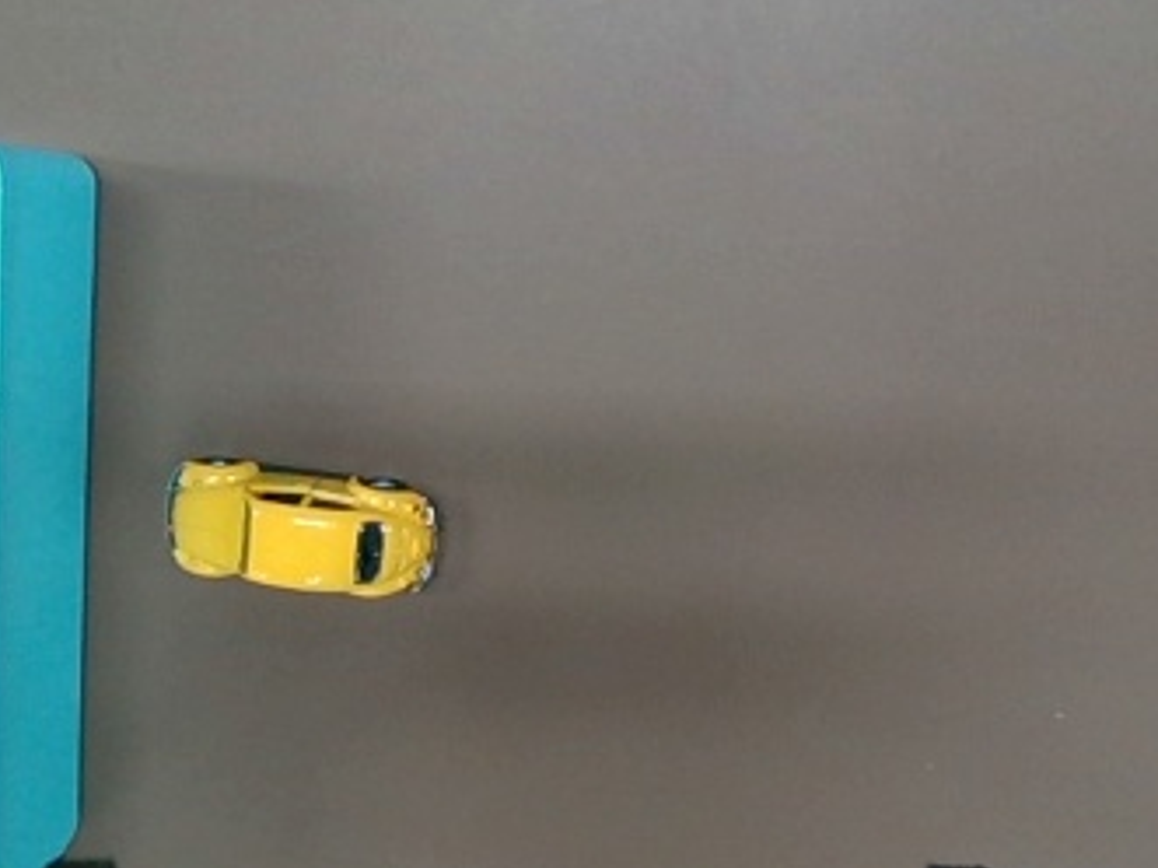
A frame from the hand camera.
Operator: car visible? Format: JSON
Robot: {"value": true}
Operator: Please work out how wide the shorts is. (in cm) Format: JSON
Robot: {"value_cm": null}
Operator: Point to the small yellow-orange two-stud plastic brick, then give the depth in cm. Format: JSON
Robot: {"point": null, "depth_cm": null}
